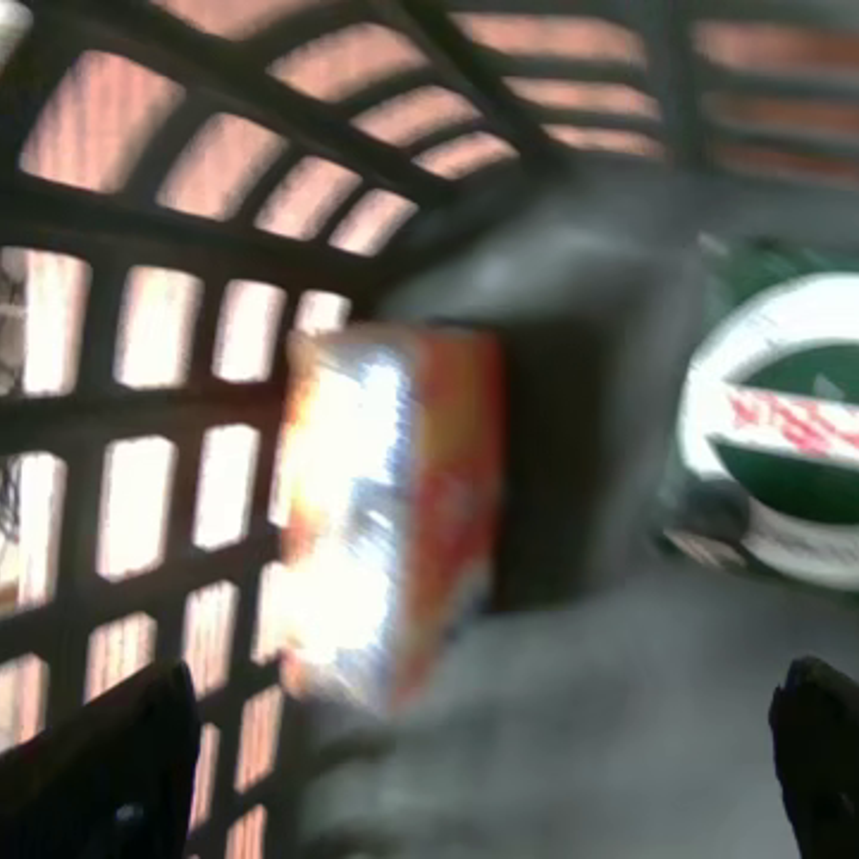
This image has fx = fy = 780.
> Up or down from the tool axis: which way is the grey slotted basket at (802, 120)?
up
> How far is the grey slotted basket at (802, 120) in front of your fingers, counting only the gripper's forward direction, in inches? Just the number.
2.1
